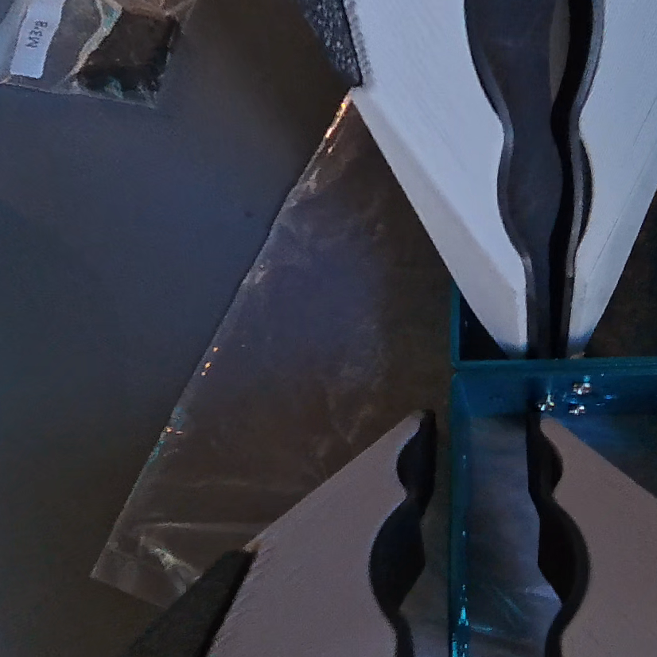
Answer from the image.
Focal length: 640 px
depth check: the spot at <79, 94> vs the spot at <524, 485>, which is farther
A. the spot at <79, 94> B. the spot at <524, 485>
A. the spot at <79, 94>
Give me the range from the camera to the spot at <93, 534>.
A. 8.1 cm B. 17.0 cm C. 3.9 cm D. 35.6 cm
B. 17.0 cm
What is the true 3D distance from the spot at <151, 214> to the spot at <67, 365>?
A. 2.2 cm B. 10.1 cm C. 4.7 cm D. 1.0 cm
C. 4.7 cm
Estimate how far from the lens the spot at <324, 164> is.
A. 7.0 cm B. 19.8 cm C. 11.8 cm D. 33.2 cm
B. 19.8 cm
Say the depth of the spot at <151, 214>.
A. 20.7 cm B. 100.0 cm C. 45.5 cm
A. 20.7 cm
Report the depth value at the spot at <67, 365>.
A. 5.7 cm B. 10.5 cm C. 19.3 cm D. 3.1 cm
C. 19.3 cm
distance camera the spot at <445, 454>
A. 15.1 cm B. 8.3 cm
A. 15.1 cm
